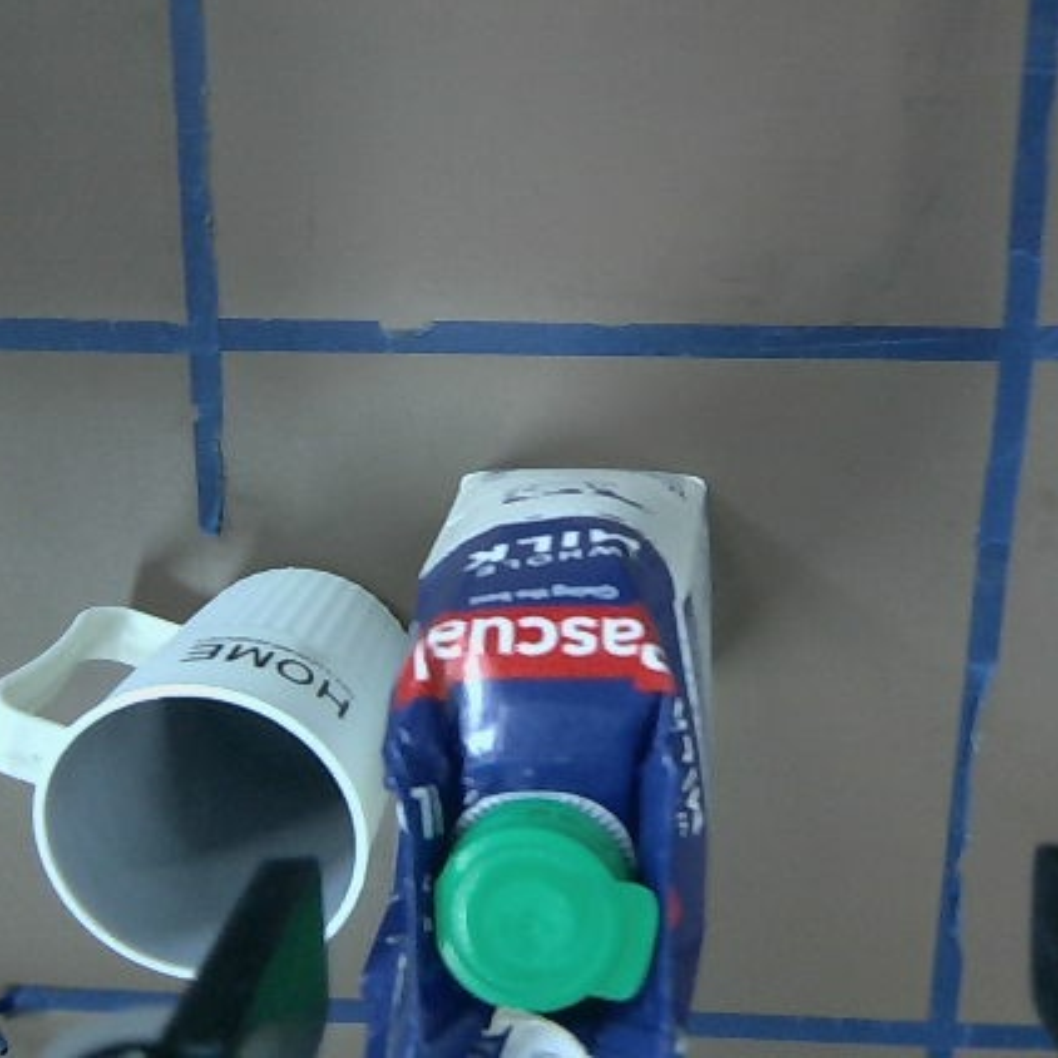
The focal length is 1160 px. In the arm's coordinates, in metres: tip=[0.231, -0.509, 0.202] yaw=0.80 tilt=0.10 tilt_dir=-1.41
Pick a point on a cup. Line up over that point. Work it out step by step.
Cup: pixel (224, 758)
Spot straight below the gripper: (670, 791)
Gap right in the picture ≈ -0.140 m
Gap up in the picture ≈ -0.070 m (measured in the arm's xy plane; from this camera angle, the point appears above the landing spot)
Picture right, in the arm's axes = (cos(yaw), sin(yaw)) = (cos(0.80), sin(0.80)) = (0.697, 0.717)
Picture up, in the arm's axes = (-sin(yaw), cos(yaw)) = (-0.717, 0.697)
Move = gap right × picture right + gap up × picture up = -0.140 × (0.697, 0.717) + (-0.070) × (-0.717, 0.697) = (-0.047, -0.149) m
Goal = tip + move = (0.231, -0.509) + (-0.047, -0.149) = (0.184, -0.658) m
Distance to move = √((-0.047)² + (-0.149)²) = 0.156 m
Lined up already (within 0.02 m)? 0.156 ≥ 0.02, so no
